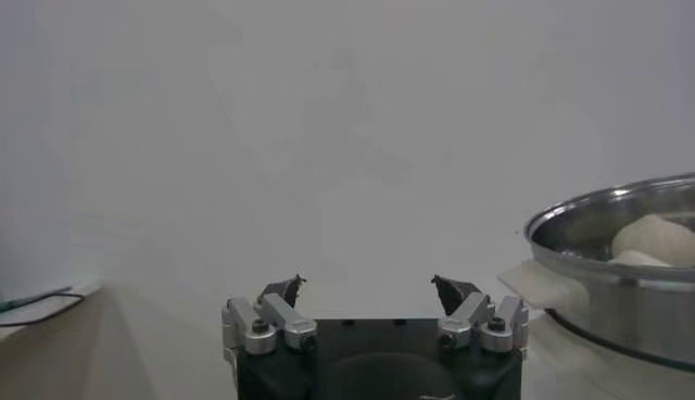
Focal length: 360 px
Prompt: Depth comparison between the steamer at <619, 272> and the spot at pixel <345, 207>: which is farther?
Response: the spot at pixel <345, 207>

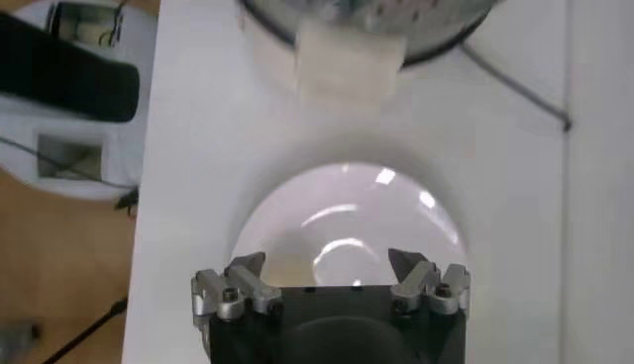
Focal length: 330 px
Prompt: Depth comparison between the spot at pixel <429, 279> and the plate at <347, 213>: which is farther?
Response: the plate at <347, 213>

